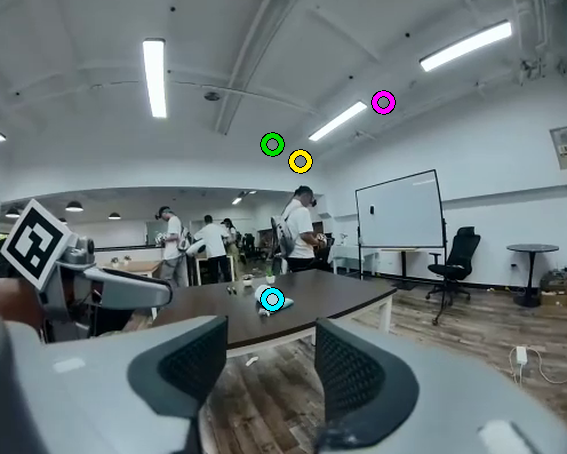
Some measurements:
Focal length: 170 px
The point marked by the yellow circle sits 4.3 m from the camera.
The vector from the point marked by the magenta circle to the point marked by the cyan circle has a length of 3.5 m.
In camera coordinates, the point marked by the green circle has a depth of 3.9 m.
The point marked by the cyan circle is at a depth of 0.8 m.
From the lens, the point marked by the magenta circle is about 2.5 m away.
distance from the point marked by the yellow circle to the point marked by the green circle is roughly 0.8 m
